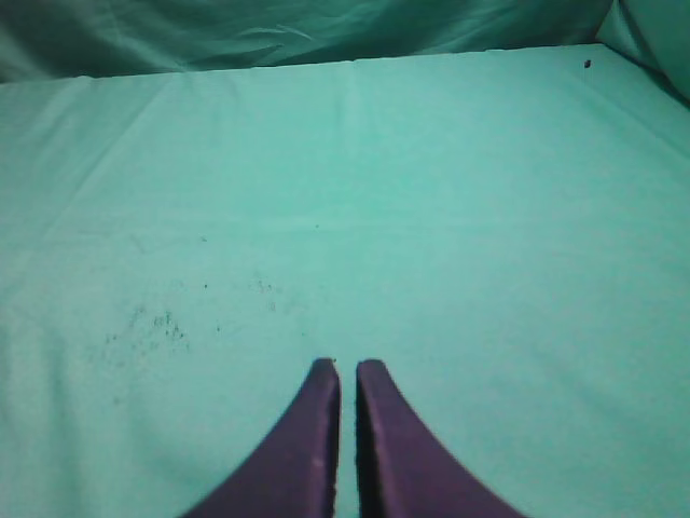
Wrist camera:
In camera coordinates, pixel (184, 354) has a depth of 30.6 centimetres.
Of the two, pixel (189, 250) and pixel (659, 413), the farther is pixel (189, 250).
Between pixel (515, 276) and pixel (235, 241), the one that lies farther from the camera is pixel (235, 241).
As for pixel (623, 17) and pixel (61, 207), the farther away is pixel (623, 17).
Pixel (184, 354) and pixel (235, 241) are 10.6 centimetres apart.
